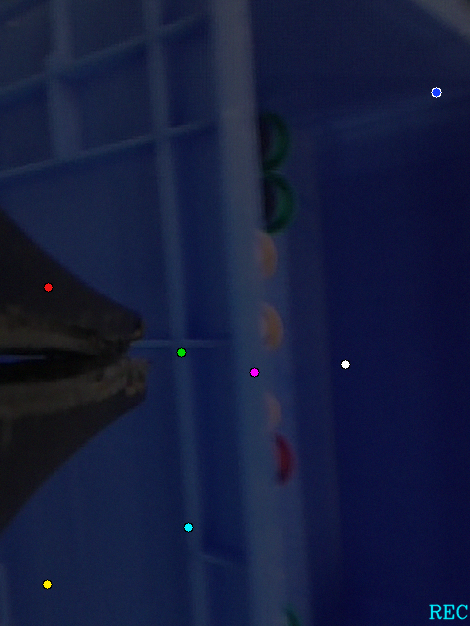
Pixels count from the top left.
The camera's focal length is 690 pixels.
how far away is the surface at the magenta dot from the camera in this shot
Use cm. 20.7 cm
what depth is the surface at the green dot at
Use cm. 21.9 cm
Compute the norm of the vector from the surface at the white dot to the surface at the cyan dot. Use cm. 32.8 cm
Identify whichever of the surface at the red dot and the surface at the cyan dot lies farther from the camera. the surface at the cyan dot
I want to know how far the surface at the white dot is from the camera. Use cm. 53.6 cm
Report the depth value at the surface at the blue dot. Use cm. 45.8 cm
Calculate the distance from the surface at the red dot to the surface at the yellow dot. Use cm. 23.2 cm
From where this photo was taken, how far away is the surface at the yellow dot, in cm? 28.1 cm
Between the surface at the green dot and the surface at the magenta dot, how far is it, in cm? 2.6 cm
